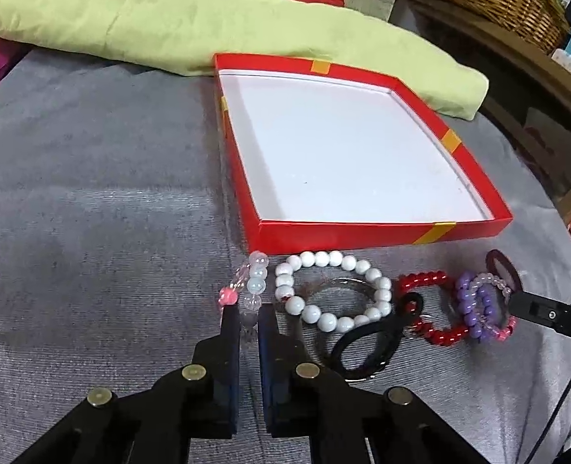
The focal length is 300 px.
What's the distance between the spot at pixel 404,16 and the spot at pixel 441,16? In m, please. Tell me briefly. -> Roughly 0.232 metres.
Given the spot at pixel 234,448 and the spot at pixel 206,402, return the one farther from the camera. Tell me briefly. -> That would be the spot at pixel 234,448.
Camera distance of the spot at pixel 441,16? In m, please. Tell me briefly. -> Roughly 0.652 metres from the viewpoint.
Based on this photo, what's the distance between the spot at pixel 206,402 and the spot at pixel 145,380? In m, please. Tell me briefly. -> ~0.071 metres
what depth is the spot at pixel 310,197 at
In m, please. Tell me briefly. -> The spot at pixel 310,197 sits about 0.214 metres away.
